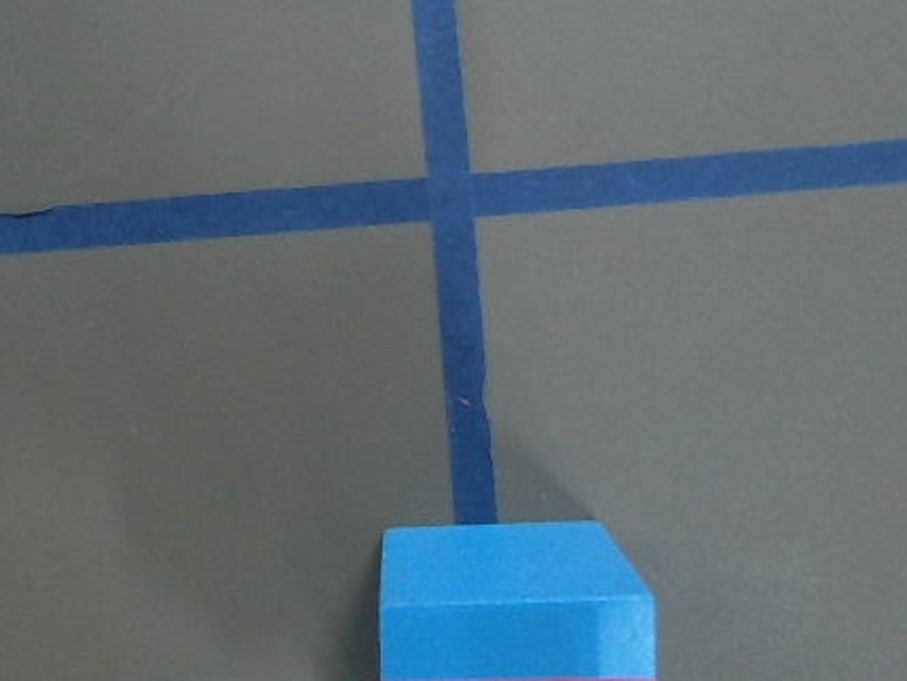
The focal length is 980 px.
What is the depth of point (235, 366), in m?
0.225
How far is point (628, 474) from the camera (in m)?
0.229
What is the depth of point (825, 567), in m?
0.231
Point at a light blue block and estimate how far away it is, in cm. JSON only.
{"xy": [493, 601], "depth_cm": 17.7}
